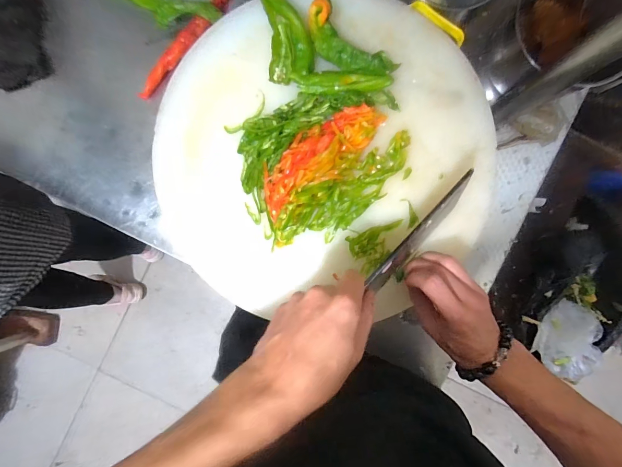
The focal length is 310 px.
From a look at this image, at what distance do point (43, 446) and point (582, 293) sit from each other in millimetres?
2009

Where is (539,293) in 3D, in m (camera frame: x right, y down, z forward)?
(0.480, 0.126, 0.630)

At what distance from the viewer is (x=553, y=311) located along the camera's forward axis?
0.673 metres

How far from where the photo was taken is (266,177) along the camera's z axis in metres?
0.366

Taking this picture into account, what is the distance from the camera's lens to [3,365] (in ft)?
4.148

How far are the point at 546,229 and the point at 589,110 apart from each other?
0.360m

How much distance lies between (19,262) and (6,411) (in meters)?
1.212

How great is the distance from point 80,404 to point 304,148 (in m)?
1.572

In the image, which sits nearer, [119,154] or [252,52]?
[252,52]

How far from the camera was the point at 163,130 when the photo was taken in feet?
1.243

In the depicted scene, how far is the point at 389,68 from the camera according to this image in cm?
36.8

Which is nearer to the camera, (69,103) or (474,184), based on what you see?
(474,184)

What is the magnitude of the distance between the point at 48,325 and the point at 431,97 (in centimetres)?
159.5

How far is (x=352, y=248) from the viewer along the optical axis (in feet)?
1.222

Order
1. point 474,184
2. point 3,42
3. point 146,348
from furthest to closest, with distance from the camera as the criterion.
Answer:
point 146,348 > point 3,42 > point 474,184

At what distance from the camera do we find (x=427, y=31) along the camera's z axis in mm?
371

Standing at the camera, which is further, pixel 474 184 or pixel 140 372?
pixel 140 372

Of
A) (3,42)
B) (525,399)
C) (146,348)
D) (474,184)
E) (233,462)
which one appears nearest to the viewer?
(233,462)

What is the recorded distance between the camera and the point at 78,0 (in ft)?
1.596

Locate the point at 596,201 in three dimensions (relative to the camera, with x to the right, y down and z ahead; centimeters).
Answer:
(71.5, -8.0, 74.5)

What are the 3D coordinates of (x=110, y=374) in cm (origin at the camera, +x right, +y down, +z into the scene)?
(-83.6, 59.0, 132.6)

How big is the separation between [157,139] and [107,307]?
1225 mm

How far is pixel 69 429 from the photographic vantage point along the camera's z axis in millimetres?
1322
